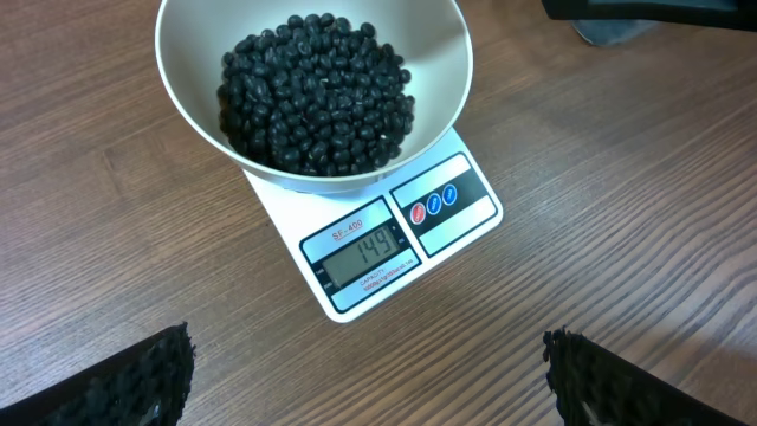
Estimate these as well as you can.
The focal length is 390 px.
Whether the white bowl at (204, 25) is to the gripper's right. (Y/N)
N.
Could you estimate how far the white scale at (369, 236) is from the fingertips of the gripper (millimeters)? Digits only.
172
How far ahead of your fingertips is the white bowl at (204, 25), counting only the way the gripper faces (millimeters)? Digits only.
184
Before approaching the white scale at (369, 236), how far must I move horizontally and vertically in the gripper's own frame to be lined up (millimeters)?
left 7 and down 59
